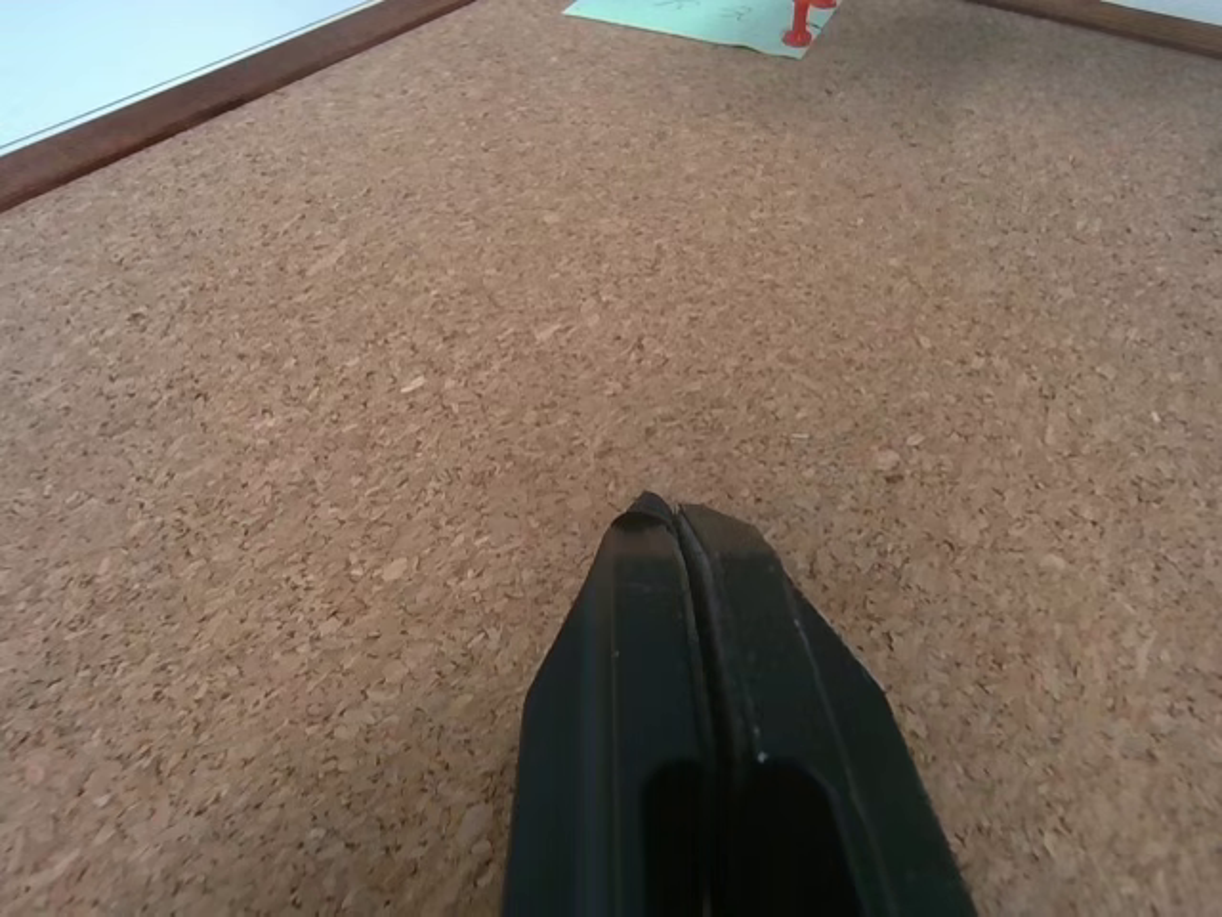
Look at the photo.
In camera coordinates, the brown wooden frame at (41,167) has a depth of 17.0 cm.
